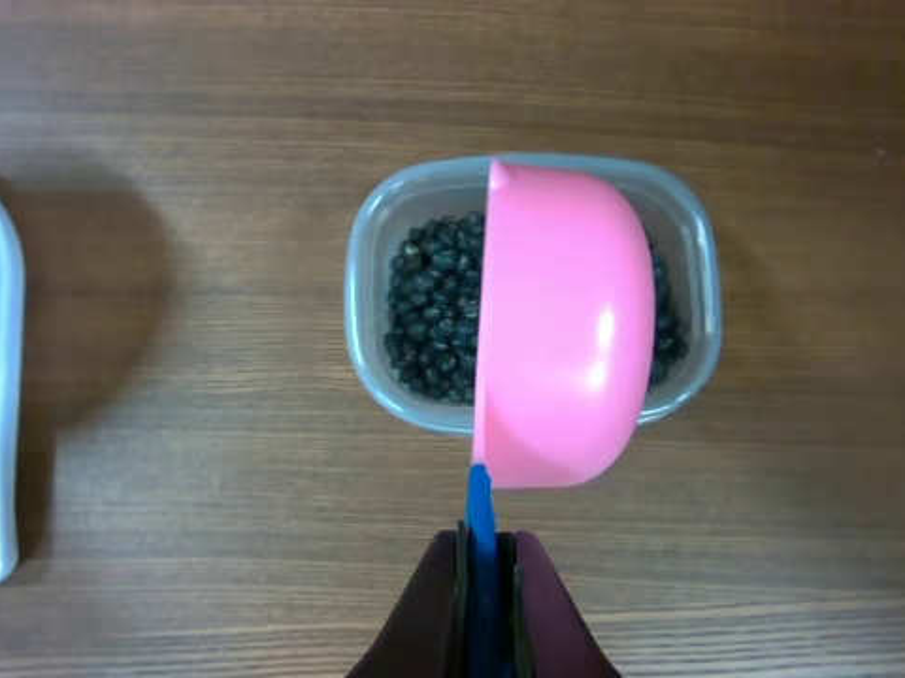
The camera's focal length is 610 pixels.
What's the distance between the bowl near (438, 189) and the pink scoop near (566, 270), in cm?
Somewhere around 17.8 centimetres.
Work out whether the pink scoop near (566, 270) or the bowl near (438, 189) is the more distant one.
I think the bowl.
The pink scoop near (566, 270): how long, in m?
I'd say 0.060 metres.
